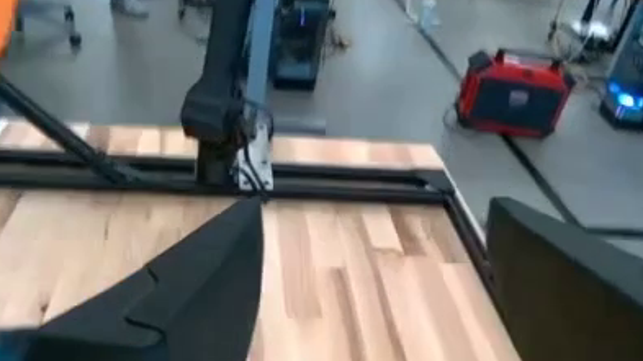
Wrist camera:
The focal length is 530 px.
Could you check which is nearer to the camera, pixel x=454, y=129 or pixel x=67, y=299?
[A] pixel x=67, y=299
[B] pixel x=454, y=129
Answer:
[A] pixel x=67, y=299
If I'm looking through this camera, how far away is pixel x=329, y=288?
[A] 2.6m
[B] 0.7m
[C] 5.0m
[D] 1.3m
Answer:
[B] 0.7m
Tell me the distance from the viewpoint to pixel x=331, y=325.
[A] 0.3m
[B] 0.6m
Answer:
[B] 0.6m
For my depth test, please say which of pixel x=498, y=169 and pixel x=601, y=84 is the farther object.
[A] pixel x=601, y=84
[B] pixel x=498, y=169
Answer:
[A] pixel x=601, y=84
